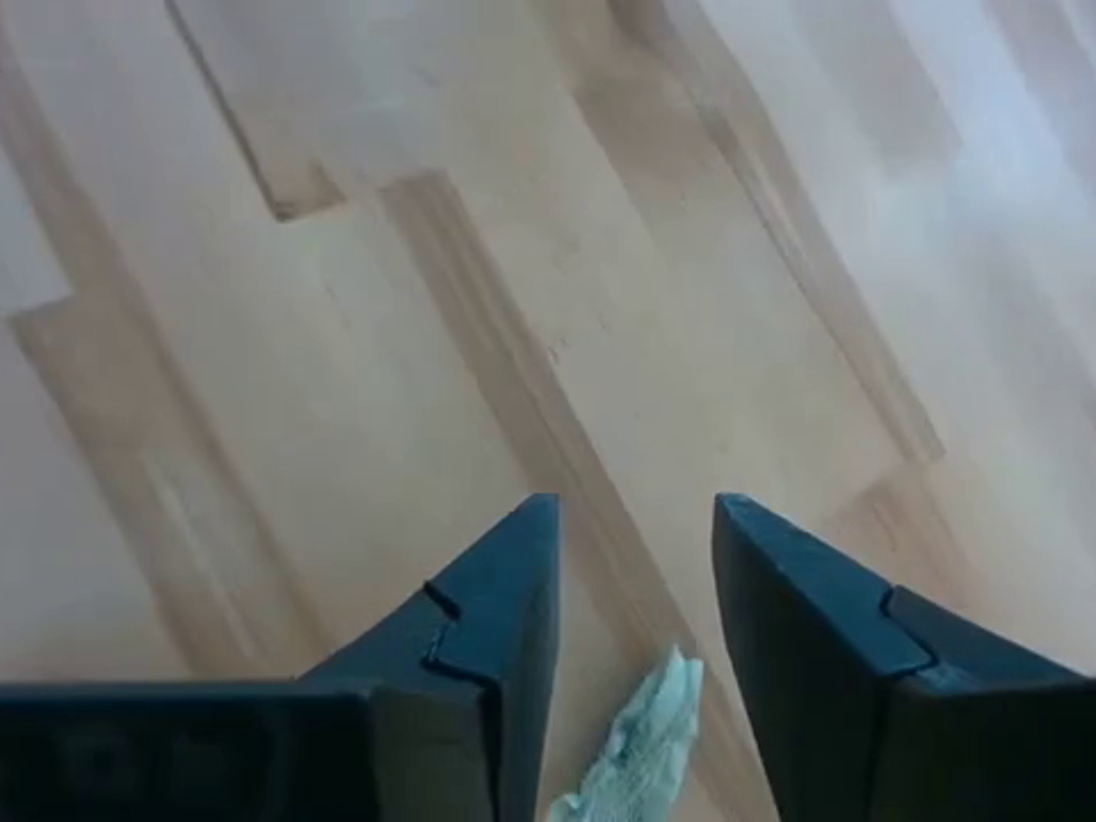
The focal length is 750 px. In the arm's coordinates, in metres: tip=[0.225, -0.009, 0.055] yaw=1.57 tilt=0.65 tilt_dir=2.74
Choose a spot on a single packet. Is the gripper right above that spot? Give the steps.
Single packet: pixel (629, 750)
Where the gripper would land: (541, 555)
Gap right in the picture ~ 0.020 m
Gap up in the picture ~ -0.042 m
Picture right, in the arm's axes = (cos(yaw), sin(yaw)) = (cos(1.57), sin(1.57)) = (0.001, 1.000)
Picture up, in the arm's axes = (-sin(yaw), cos(yaw)) = (-1.000, 0.001)
Move = gap right * picture right + gap up * picture up = 0.020 * (0.001, 1.000) + (-0.042) * (-1.000, 0.001) = (0.042, 0.020) m
New position = tip + move = (0.225, -0.009) + (0.042, 0.020) = (0.267, 0.011) m
Distance to move = sqrt(0.042**2 + 0.020**2) = 0.047 m
Lined up (within 0.02 m)? 0.047 >= 0.02, so no
